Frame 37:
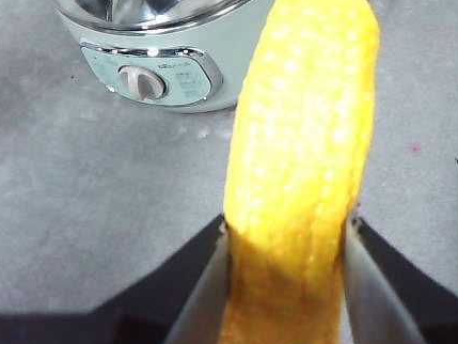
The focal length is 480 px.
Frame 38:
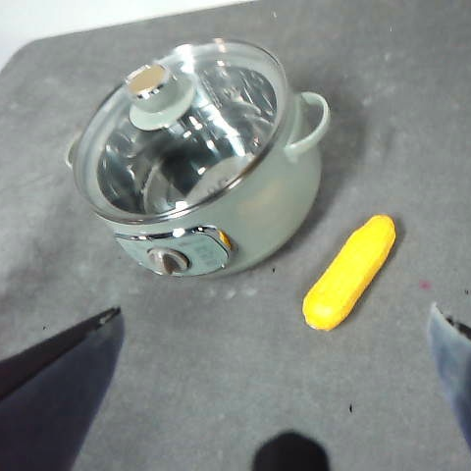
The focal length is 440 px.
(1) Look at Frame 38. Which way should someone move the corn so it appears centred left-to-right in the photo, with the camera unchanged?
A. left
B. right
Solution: A
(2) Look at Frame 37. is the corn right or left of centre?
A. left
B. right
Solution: B
